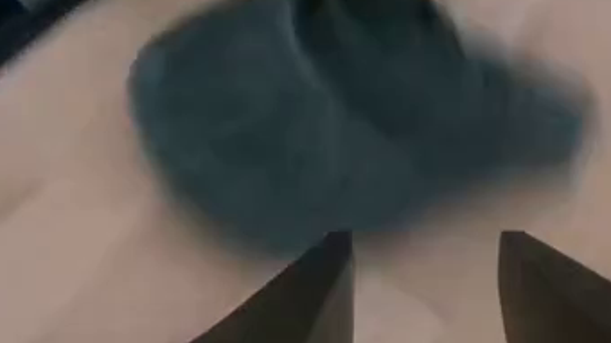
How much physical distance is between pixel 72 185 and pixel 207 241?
0.223 feet

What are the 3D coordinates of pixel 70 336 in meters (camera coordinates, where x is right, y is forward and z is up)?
(-0.098, 0.261, -0.070)

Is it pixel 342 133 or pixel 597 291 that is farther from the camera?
pixel 342 133

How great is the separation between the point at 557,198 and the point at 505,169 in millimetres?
32

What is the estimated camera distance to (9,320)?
26.2cm

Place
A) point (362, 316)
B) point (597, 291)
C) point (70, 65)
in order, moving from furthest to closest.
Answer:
1. point (70, 65)
2. point (362, 316)
3. point (597, 291)

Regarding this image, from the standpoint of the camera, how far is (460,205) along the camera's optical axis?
293 millimetres

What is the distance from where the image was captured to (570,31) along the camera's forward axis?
34.2 centimetres

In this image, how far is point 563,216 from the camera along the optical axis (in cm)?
29.3

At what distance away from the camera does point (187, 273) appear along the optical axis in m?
0.273

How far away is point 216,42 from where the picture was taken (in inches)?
11.96

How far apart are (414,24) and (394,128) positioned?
0.054 metres

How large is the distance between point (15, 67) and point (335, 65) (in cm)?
16.0

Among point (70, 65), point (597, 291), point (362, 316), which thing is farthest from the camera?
point (70, 65)

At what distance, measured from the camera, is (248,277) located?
274mm

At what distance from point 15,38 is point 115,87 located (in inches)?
2.28

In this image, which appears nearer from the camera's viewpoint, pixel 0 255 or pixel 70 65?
pixel 0 255

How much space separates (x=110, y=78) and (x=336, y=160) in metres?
0.123

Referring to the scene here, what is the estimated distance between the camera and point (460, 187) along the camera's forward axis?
0.297m

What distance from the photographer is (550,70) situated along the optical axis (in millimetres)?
329

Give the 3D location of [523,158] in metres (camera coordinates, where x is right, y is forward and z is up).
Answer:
(0.119, 0.305, 0.007)

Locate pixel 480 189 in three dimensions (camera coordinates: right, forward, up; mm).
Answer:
(92, 297, -9)
